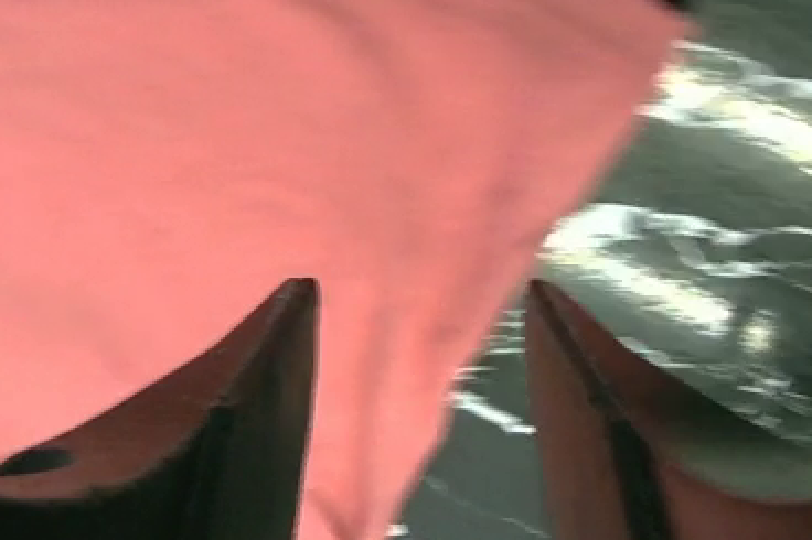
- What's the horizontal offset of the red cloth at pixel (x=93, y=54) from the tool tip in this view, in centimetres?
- 9.7 centimetres left.
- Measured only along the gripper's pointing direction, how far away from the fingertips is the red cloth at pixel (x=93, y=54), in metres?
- ~0.115 metres.
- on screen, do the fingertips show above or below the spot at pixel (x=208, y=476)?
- Above.
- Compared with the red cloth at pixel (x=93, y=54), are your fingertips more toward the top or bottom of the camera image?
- Bottom.
